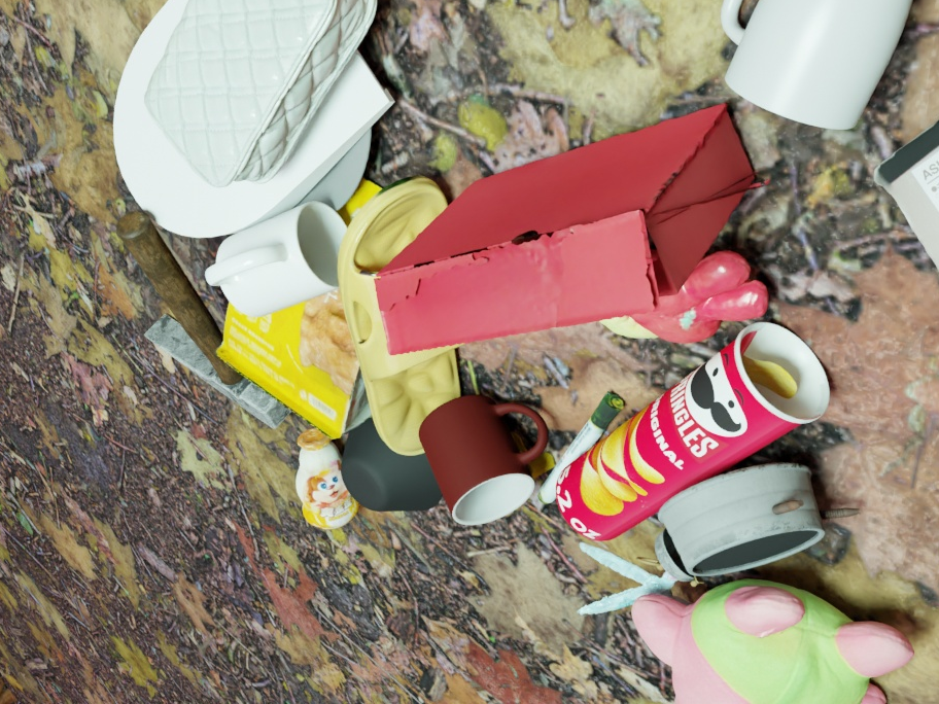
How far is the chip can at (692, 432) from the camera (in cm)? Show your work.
Edge pixels: (556, 505), (814, 353)
Real size across the view ≈ 21.0 cm
Apparent size = sqrt((814 - 556)^2 + (505 - 353)^2) = 299 px
Focal length ≈ 940 px
Depth = focal length * real size / apparent size = 940 * 21.0 / 299 = 66.0 cm
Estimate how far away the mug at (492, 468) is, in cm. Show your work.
Edge pixels: (479, 395), (479, 525)
Real size across the view ≈ 10.8 cm
Apparent size = 525 - 395 = 130 px
Depth = focal length * real size / apparent size = 940 * 10.8 / 130 = 78.1 cm
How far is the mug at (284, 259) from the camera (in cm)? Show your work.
Edge pixels: (209, 284), (346, 225)
Real size across the view ≈ 12.2 cm
Apparent size = sqrt((346 - 209)^2 + (284 - 225)^2) = 149 px
Depth = focal length * real size / apparent size = 940 * 12.2 / 149 = 77.0 cm
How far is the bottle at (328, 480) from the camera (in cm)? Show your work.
Edge pixels: (301, 432), (337, 528)
Real size across the view ≈ 10.9 cm
Apparent size = sqrt((337 - 301)^2 + (528 - 432)^2) = 103 px
Depth = focal length * real size / apparent size = 940 * 10.9 / 103 = 99.5 cm
